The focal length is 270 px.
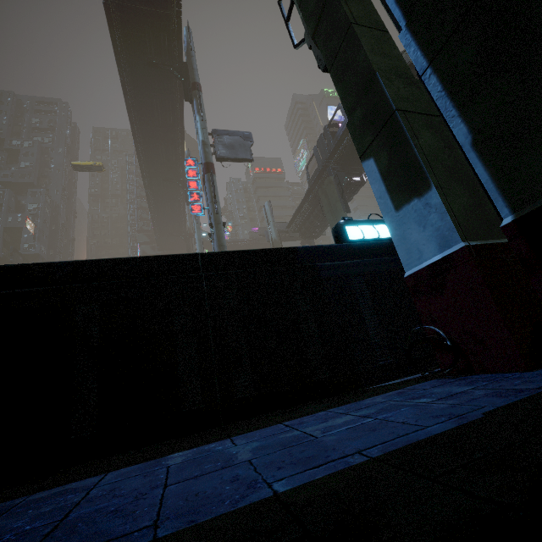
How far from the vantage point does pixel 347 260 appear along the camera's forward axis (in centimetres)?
408

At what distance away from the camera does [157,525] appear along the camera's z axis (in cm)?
93

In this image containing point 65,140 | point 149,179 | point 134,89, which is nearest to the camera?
point 134,89

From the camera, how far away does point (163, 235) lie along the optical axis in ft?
173

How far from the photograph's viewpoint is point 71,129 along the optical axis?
74062 mm

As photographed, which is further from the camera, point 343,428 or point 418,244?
point 418,244

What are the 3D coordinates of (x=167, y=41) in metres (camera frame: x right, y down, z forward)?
(-9.19, -20.29, 24.00)

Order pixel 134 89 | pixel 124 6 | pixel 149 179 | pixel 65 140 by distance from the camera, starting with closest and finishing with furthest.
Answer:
pixel 124 6 → pixel 134 89 → pixel 149 179 → pixel 65 140

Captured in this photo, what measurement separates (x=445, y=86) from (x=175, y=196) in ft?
148

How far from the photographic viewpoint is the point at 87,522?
3.57 ft

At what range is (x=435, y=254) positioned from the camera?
111 inches

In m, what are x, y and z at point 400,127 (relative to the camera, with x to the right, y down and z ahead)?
(1.48, -1.63, 3.09)

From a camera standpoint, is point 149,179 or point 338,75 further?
point 149,179

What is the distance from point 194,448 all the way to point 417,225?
3.01 m

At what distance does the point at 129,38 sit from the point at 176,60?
397 centimetres

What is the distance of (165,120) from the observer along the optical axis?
30.9 m

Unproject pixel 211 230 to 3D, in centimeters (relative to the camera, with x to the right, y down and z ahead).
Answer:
(-445, -300, 2020)

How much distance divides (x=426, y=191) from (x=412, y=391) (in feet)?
6.53

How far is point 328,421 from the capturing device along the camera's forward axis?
1940 mm

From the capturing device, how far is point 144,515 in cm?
104

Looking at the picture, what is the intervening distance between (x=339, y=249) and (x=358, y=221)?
0.72 m

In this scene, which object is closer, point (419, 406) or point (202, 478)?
point (202, 478)

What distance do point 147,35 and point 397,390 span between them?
32043 mm
